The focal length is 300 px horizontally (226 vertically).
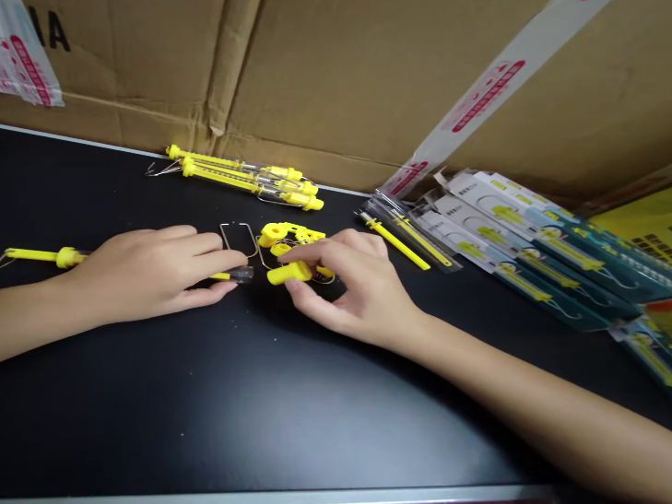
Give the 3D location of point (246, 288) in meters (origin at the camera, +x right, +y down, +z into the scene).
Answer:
(-0.073, 0.040, 0.241)

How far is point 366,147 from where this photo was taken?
0.386 m

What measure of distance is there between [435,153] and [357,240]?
24.2 cm

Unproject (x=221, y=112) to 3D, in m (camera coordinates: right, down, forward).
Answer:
(-0.116, -0.195, 0.294)

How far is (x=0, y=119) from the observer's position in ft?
0.737

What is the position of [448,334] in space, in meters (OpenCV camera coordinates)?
(0.078, 0.082, 0.268)

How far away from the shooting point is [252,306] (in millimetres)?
242

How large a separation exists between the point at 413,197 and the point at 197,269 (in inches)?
14.74

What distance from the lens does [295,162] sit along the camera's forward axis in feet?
1.251

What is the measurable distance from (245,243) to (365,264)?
0.126m

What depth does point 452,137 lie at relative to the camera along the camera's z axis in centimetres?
40.0

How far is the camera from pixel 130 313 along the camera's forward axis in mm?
168

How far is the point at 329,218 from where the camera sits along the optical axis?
38.1 cm

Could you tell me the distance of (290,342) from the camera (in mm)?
259

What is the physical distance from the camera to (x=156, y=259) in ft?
0.545

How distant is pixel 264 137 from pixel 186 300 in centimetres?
26.6
